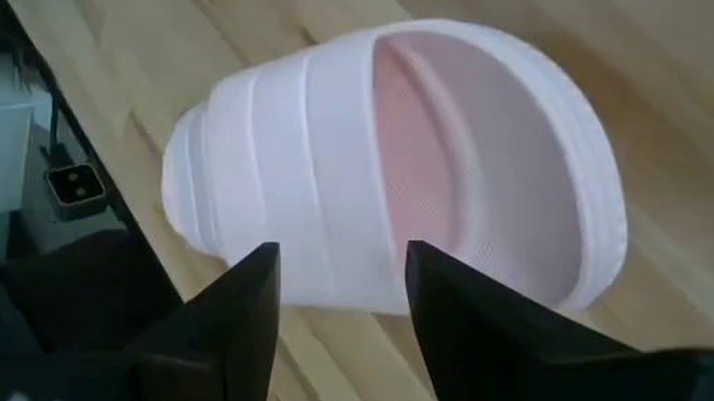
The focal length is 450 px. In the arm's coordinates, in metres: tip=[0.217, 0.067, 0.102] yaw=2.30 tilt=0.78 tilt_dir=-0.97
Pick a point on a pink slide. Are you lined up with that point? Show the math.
Pink slide: at (409, 154)
Where the gripper would land if lowered straight down: (459, 206)
Offset right in the picture ≈ -0.017 m
Offset up in the picture ≈ 0.015 m
Picture right, in the arm's axes = (cos(yaw), sin(yaw)) = (cos(2.30), sin(2.30)) = (-0.666, 0.746)
Picture up, in the arm's axes = (-sin(yaw), cos(yaw)) = (-0.746, -0.666)
Move = offset right * picture right + offset up * picture up = -0.017 * (-0.666, 0.746) + 0.015 * (-0.746, -0.666) = (0.000, -0.023) m
New position = tip + move = (0.217, 0.067) + (0.000, -0.023) = (0.217, 0.044) m
Distance to move = sqrt(0.000^2 + (-0.023)^2) = 0.023 m
Lined up (within 0.02 m)? 0.023 >= 0.02, so no
